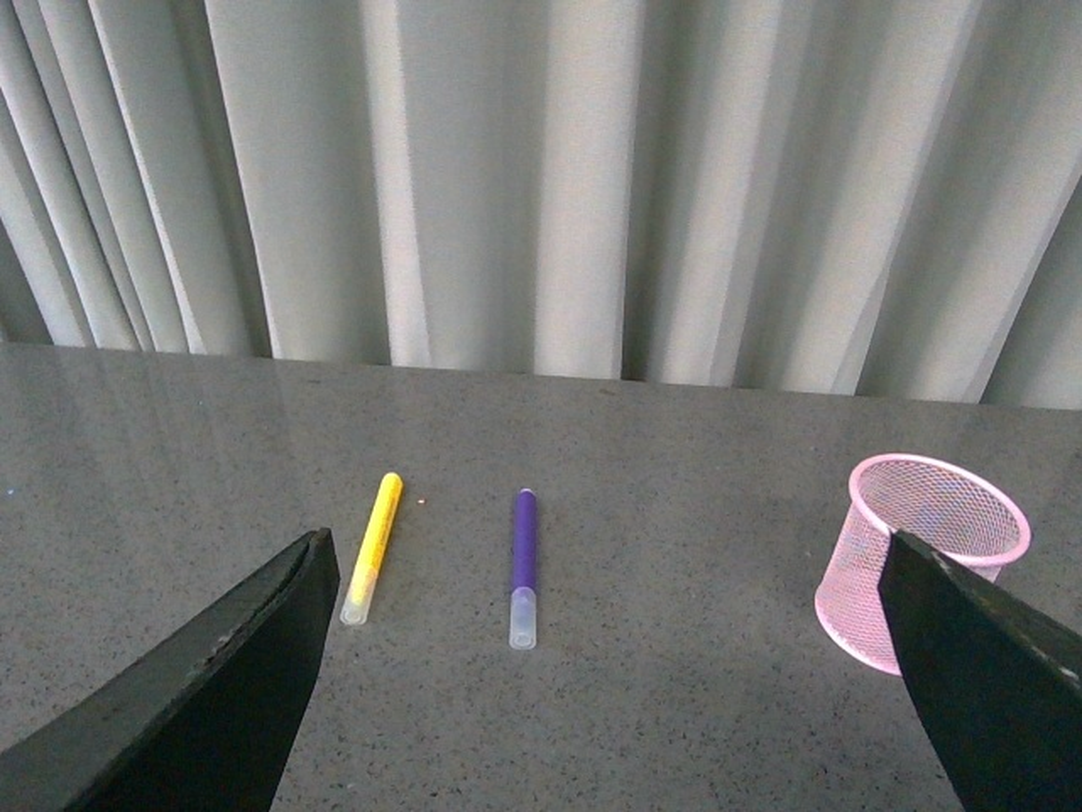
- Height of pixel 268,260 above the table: 11.3 cm
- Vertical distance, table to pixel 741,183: 20.1 cm
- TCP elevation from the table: 24.6 cm
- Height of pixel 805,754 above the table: 0.0 cm
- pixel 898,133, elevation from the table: 24.6 cm
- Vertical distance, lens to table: 31.6 cm
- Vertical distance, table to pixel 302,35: 29.6 cm
